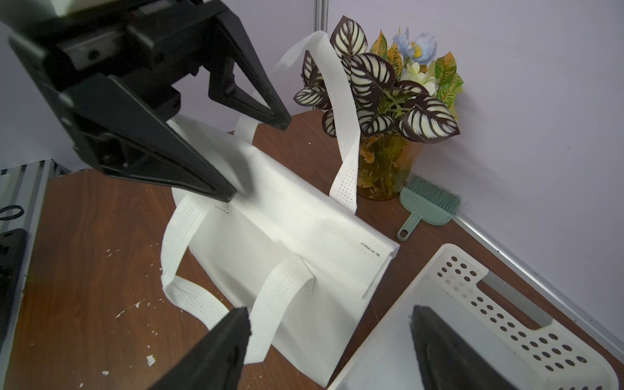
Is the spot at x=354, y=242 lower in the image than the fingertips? no
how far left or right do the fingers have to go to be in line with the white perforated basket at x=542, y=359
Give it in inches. 11.5 inches right
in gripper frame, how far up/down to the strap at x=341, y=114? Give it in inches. 2.6 inches up
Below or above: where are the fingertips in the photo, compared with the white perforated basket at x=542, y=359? above
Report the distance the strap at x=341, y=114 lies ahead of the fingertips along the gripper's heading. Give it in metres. 0.117 metres
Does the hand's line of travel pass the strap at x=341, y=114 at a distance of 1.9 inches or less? no
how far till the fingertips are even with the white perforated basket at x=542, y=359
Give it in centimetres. 10.9 centimetres
